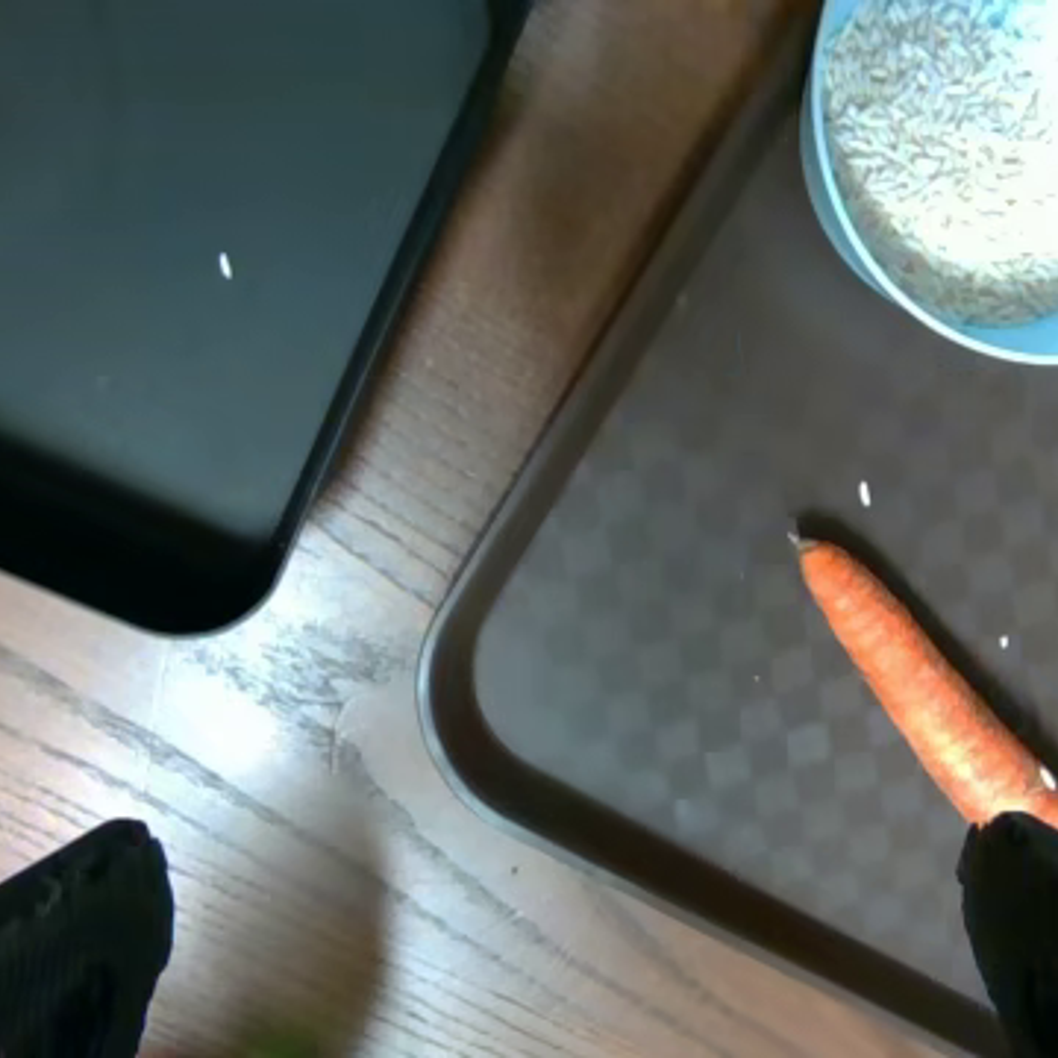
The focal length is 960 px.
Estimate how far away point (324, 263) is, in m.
0.250
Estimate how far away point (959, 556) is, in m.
0.275
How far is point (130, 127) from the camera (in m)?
0.241
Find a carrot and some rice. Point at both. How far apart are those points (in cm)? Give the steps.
Carrot: pixel (980, 762), depth: about 26.2 cm
Rice: pixel (974, 174), depth: about 23.9 cm
Offset across the image: about 15.4 cm
Depth offset = 26.2 - 23.9 = 2.3 cm
Total distance = sqrt(offset across the image^2 + depth offset^2) = sqrt(15.4^2 + 2.3^2) = 15.6 cm
